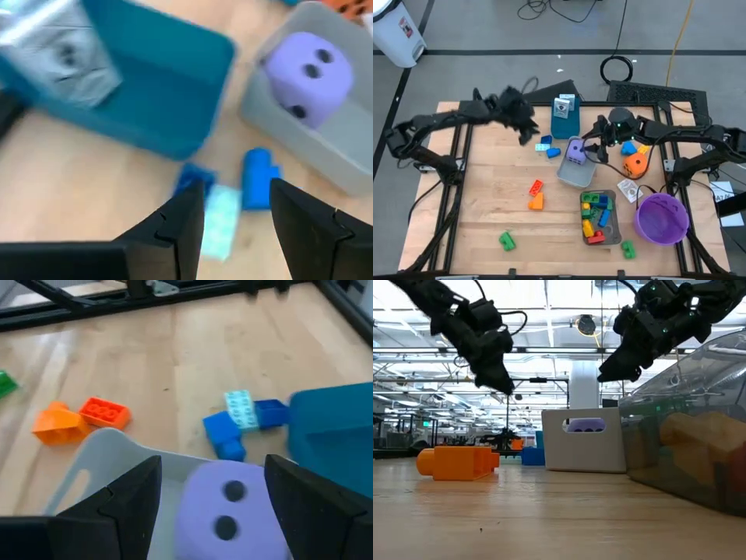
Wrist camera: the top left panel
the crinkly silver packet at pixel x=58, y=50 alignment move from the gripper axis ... left 5.3 in; up 2.2 in
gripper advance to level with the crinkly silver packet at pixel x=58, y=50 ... 4.7 in
